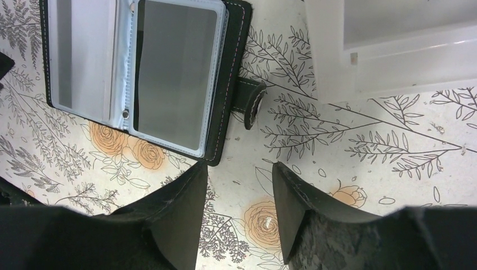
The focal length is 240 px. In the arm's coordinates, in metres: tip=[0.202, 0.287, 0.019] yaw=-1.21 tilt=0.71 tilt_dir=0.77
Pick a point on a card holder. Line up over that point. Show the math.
Card holder: at (115, 108)
Spot straight below the gripper: (246, 160)
Offset right in the picture: about -0.098 m
Offset up in the picture: about 0.033 m
Picture right, in the arm's axes = (cos(yaw), sin(yaw)) = (cos(-1.21), sin(-1.21)) = (0.353, -0.936)
Picture up, in the arm's axes = (-sin(yaw), cos(yaw)) = (0.936, 0.353)
Move = offset right * picture right + offset up * picture up = -0.098 * (0.353, -0.936) + 0.033 * (0.936, 0.353) = (-0.004, 0.103) m
Target = tip + move = (0.202, 0.287) + (-0.004, 0.103) = (0.198, 0.390) m
Distance to move = sqrt((-0.004)^2 + 0.103^2) = 0.103 m
Lined up to begin with (within 0.02 m)? 0.103 >= 0.02, so no
